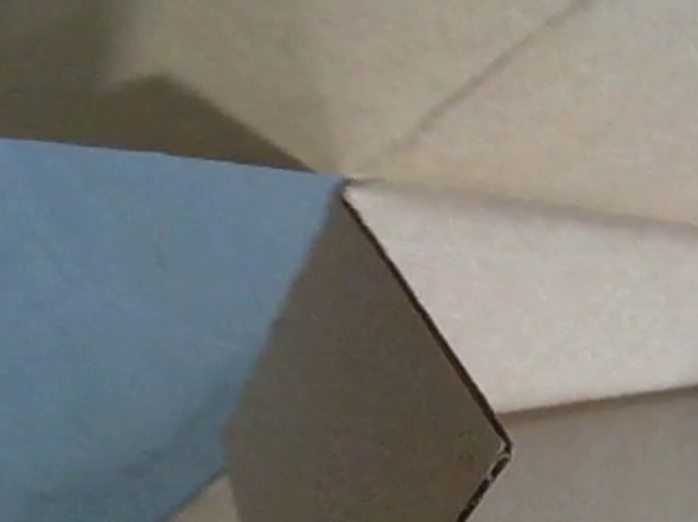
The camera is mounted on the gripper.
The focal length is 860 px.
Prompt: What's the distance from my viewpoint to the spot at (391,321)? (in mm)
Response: 110 mm

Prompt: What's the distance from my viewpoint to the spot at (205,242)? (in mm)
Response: 215 mm

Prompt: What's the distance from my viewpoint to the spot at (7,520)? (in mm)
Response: 163 mm

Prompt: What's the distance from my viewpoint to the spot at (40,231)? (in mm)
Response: 192 mm

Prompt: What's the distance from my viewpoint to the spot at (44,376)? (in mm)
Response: 179 mm

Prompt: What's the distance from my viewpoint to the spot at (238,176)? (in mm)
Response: 229 mm

